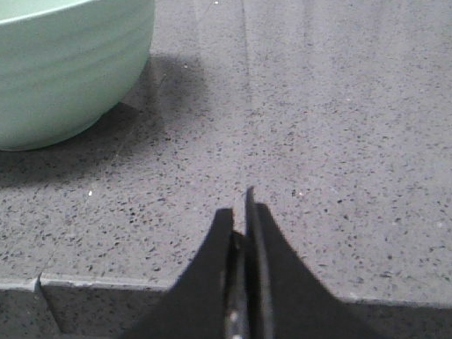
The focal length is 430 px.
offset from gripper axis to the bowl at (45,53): 9.6 centimetres left; 2.7 centimetres up
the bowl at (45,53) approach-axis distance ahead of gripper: 11.1 centimetres
